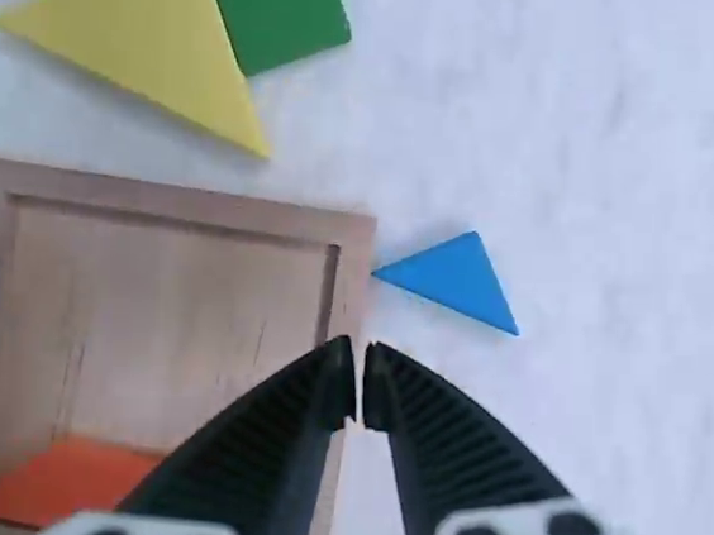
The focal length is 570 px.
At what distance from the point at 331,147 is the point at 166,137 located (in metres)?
0.05

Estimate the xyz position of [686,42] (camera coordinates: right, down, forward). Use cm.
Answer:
(10.3, -7.0, 17.4)

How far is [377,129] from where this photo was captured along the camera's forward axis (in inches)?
7.09

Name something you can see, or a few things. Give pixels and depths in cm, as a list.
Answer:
- tray [184,196]: 18.2 cm
- blue triangle [453,281]: 17.1 cm

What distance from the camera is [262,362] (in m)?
0.18

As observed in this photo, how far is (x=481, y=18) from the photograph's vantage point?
17.8cm

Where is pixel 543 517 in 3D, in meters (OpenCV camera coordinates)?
(0.025, 0.034, 0.076)

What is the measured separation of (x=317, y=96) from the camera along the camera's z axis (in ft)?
0.59

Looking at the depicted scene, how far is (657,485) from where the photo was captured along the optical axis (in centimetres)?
17.4

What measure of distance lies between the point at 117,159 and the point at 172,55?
3.7cm

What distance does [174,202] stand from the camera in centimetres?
18.1

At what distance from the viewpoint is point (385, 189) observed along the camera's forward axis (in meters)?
0.18

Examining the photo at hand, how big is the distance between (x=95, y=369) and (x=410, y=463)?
5.07 inches

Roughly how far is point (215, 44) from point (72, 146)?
0.06 meters

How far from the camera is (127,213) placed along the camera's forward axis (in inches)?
7.25
